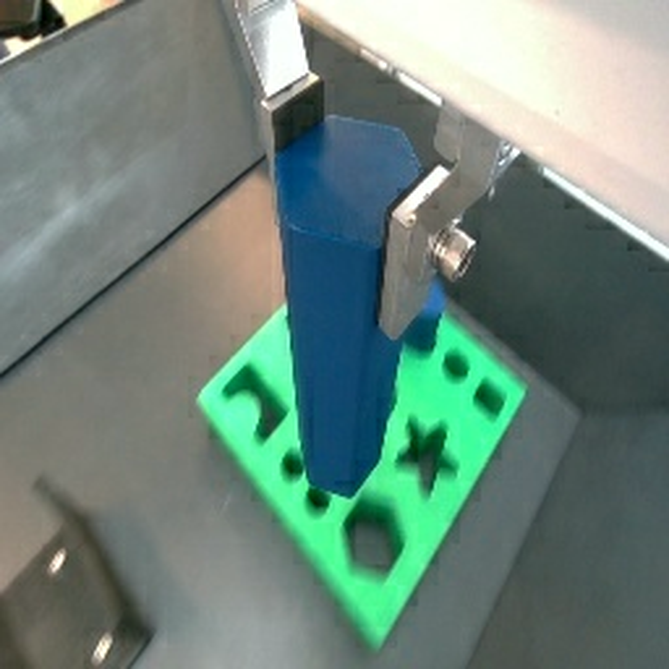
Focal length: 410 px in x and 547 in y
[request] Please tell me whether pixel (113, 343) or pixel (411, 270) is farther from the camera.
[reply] Pixel (113, 343).
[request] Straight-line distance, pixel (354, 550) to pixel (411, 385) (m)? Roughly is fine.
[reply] 0.13 metres.
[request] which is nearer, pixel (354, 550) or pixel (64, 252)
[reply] Pixel (354, 550).
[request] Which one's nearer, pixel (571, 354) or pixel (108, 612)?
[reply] Pixel (108, 612).
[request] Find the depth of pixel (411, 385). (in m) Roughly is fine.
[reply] 0.40 metres.
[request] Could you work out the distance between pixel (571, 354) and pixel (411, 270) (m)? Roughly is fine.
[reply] 0.39 metres.
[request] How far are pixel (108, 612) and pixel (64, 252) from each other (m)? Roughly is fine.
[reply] 0.33 metres.
